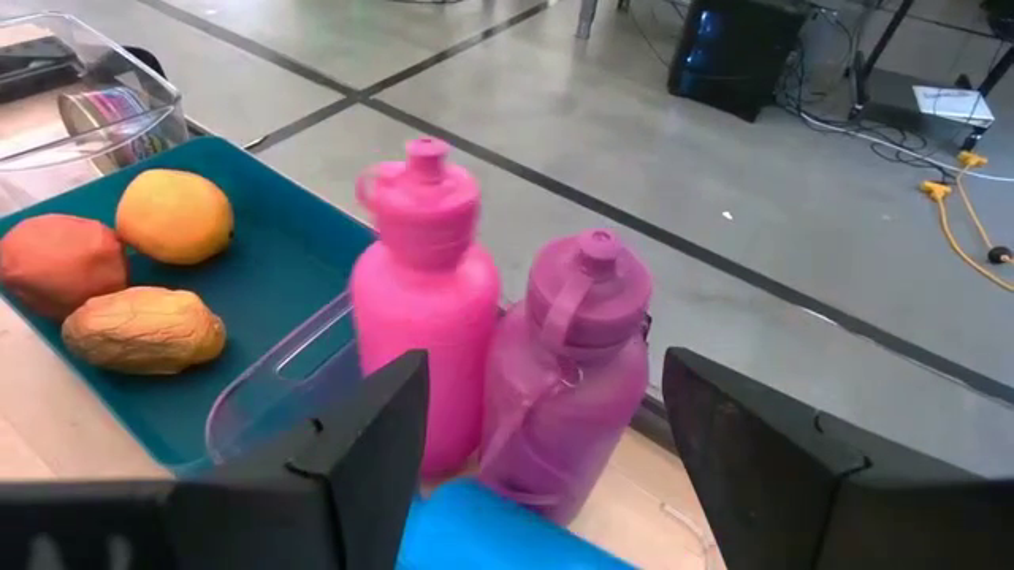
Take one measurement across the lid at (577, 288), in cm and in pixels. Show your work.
True size: about 4.4 cm
Endpoints: (528, 288), (650, 288)
Size in the image = 650 - 528 = 122 px
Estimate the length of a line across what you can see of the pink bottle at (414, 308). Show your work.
True size: about 6.2 cm
Endpoints: (354, 308), (496, 308)
Size in the image = 496 - 354 = 142 px
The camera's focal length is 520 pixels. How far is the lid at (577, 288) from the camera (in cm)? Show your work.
Depth = focal length * true size / size in the image = 520 * 4.4 / 122 = 18.8 cm
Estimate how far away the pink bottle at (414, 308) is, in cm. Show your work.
Depth = focal length * true size / size in the image = 520 * 6.2 / 142 = 22.7 cm
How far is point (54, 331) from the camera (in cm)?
34.2
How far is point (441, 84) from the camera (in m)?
2.39
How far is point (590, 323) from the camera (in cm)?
17.8
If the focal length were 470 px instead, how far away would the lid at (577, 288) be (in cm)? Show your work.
Depth = focal length * true size / size in the image = 470 * 4.4 / 122 = 17.0 cm
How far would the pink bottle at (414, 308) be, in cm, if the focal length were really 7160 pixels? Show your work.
Depth = focal length * true size / size in the image = 7160 * 6.2 / 142 = 312.6 cm
